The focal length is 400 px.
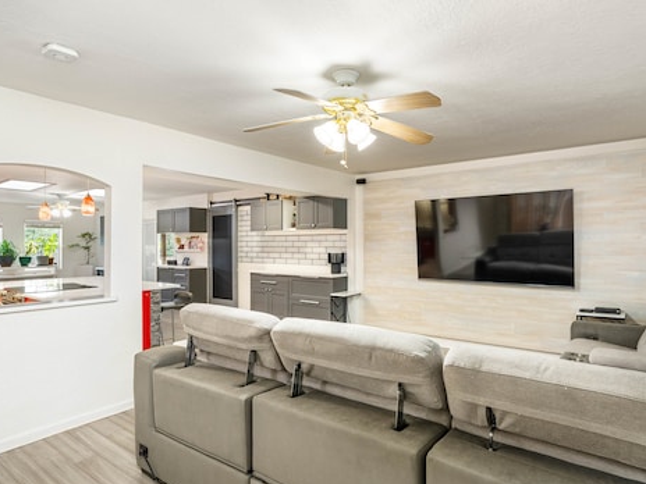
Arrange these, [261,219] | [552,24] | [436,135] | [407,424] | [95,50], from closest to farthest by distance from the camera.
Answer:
1. [407,424]
2. [552,24]
3. [95,50]
4. [436,135]
5. [261,219]

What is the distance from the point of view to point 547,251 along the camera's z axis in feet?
14.8

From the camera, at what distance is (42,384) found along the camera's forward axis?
3.24 meters

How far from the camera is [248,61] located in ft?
8.22

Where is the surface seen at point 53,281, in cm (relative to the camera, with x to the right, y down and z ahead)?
(-284, 42, 459)

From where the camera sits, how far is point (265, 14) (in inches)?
78.5

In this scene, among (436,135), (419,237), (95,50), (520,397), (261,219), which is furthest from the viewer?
(261,219)

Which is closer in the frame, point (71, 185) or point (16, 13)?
point (16, 13)

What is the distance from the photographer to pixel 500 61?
240 centimetres

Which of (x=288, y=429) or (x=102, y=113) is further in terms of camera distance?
(x=102, y=113)

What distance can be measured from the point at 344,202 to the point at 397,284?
61.0 inches

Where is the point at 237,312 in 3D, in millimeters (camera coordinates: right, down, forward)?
(-437, 369, 2163)

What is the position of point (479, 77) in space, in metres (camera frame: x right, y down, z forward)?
(1.07, -1.12, 2.63)

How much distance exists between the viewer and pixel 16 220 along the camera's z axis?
165 inches

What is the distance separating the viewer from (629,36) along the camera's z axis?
204 cm

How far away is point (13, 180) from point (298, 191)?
2.96 m

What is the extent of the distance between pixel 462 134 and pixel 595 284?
7.64ft

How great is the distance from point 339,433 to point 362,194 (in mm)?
5148

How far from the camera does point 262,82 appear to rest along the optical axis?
282cm

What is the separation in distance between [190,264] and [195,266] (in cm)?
20

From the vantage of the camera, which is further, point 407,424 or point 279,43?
point 279,43

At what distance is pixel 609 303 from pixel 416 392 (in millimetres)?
3924

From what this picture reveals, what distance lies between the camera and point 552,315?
181 inches
